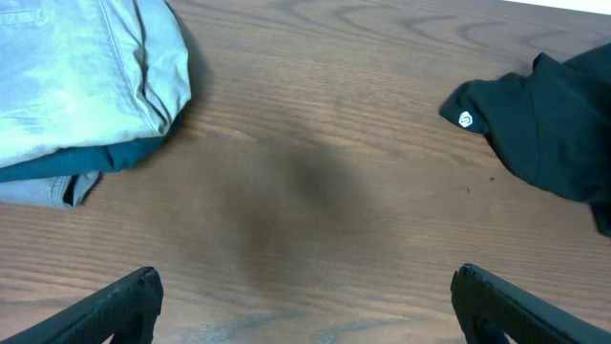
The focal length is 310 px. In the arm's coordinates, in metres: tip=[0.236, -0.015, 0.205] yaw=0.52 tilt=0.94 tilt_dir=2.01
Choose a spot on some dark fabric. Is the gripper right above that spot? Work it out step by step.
Dark fabric: at (539, 114)
Where the gripper would land: (278, 316)
Error right in the picture ≈ 0.297 m
Error up in the picture ≈ 0.222 m
Picture right, in the arm's axes = (cos(yaw), sin(yaw)) = (cos(0.52), sin(0.52)) = (0.868, 0.497)
Picture up, in the arm's axes = (-sin(yaw), cos(yaw)) = (-0.497, 0.868)
Move = error right * picture right + error up * picture up = 0.297 * (0.868, 0.497) + 0.222 * (-0.497, 0.868) = (0.147, 0.340) m
Target = tip + move = (0.236, -0.015) + (0.147, 0.340) = (0.383, 0.325) m
Distance to move = sqrt(0.147^2 + 0.340^2) = 0.370 m
Lined up (within 0.02 m)? 0.370 >= 0.02, so no
